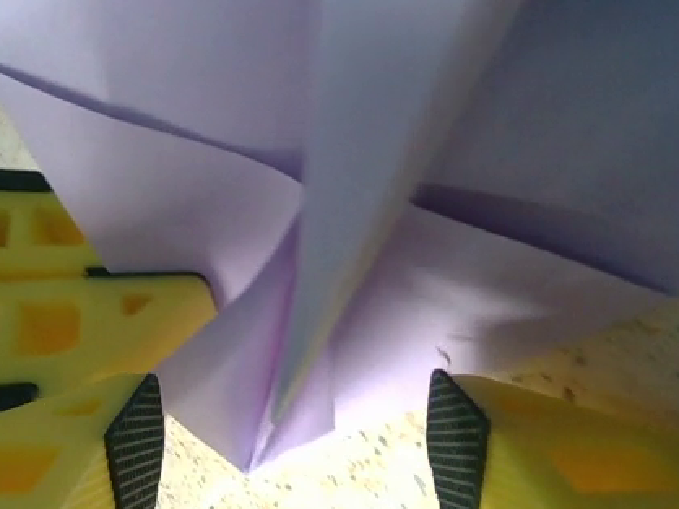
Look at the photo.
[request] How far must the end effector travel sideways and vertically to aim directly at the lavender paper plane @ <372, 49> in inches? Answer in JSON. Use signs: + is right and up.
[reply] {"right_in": 0.4, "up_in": 1.9}
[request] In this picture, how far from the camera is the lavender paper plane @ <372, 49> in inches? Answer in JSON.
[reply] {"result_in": 3.4}
